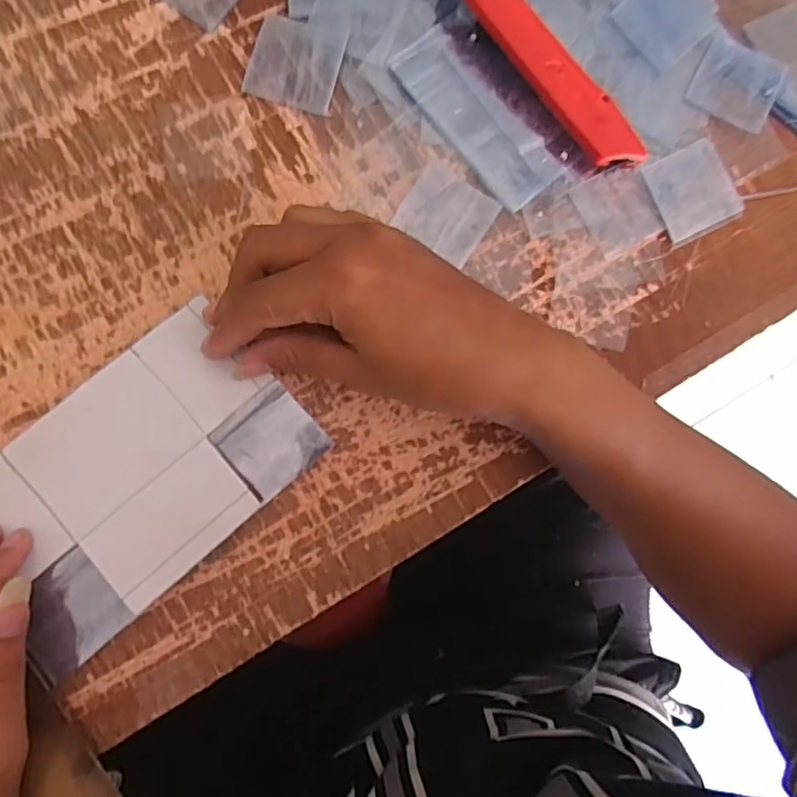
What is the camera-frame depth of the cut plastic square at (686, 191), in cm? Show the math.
Edge pixels: (673, 152), (710, 230)
Real size across the view ≈ 4.9 cm
Size in pixels = √((710 − 673)² + (230 − 152)²) = 86 px
Focal length ≈ 620 px
Distance from the camera = focal length × real size ÷ size in pixels = 620 × 4.9 ÷ 86 = 35.3 cm
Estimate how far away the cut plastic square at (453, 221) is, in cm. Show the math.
Edge pixels: (410, 190), (481, 240)
Real size across the view ≈ 4.8 cm
Size in pixels = √((481 − 410)² + (240 − 190)²) = 87 px
Distance from the camera = focal length × real size ÷ size in pixels = 620 × 4.8 ÷ 87 = 34.2 cm
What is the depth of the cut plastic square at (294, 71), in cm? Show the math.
Edge pixels: (307, 22), (283, 105)
Real size across the view ≈ 4.8 cm
Size in pixels = √((307 − 283)² + (105 − 22)²) = 86 px
Distance from the camera = focal length × real size ÷ size in pixels = 620 × 4.8 ÷ 86 = 34.6 cm
